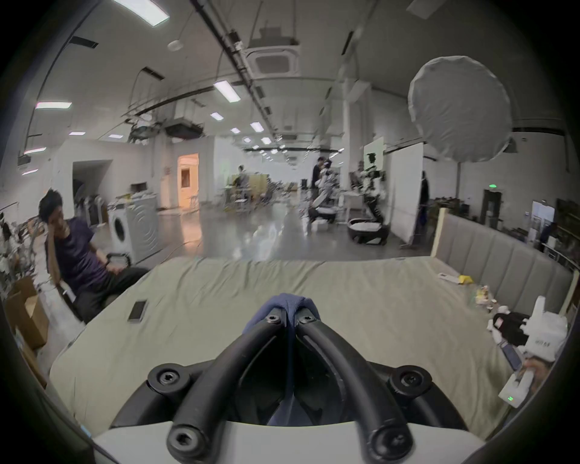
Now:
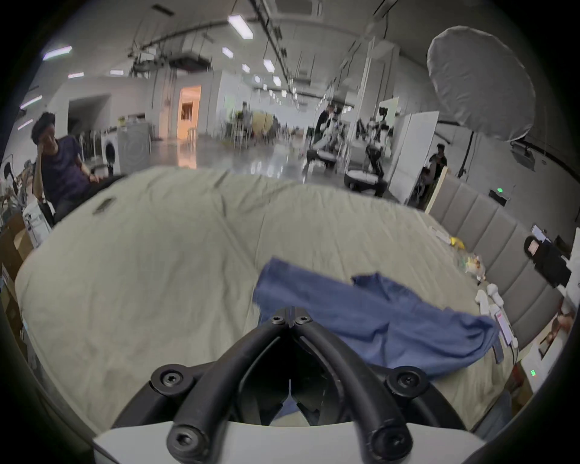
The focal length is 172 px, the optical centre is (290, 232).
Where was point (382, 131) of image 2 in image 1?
[375, 179]
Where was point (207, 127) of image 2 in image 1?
[208, 194]
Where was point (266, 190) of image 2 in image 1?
[293, 282]
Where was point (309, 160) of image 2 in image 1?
[311, 220]
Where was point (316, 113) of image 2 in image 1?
[306, 165]
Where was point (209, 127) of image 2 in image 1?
[210, 194]
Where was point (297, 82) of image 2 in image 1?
[285, 139]
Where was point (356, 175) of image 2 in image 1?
[360, 227]
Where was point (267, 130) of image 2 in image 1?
[264, 192]
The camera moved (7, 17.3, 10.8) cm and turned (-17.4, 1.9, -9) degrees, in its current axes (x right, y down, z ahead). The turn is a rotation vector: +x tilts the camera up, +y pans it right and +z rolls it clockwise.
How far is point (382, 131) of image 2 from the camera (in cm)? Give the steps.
Same point in image 1: (375, 179)
Lens distortion: too large to triangulate
Depth ≈ 201.8 cm
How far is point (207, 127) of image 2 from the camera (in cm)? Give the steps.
Same point in image 1: (208, 194)
Lens distortion: too large to triangulate
Depth ≈ 536.8 cm
